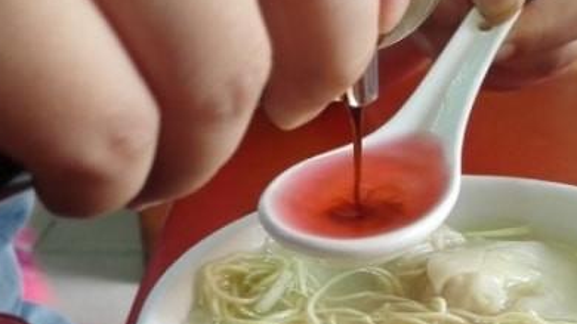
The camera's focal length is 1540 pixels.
Input: please estimate depth for the spoon handle
No need to be exact. Don't use digits.
Output: Four hundred seventeen millimetres
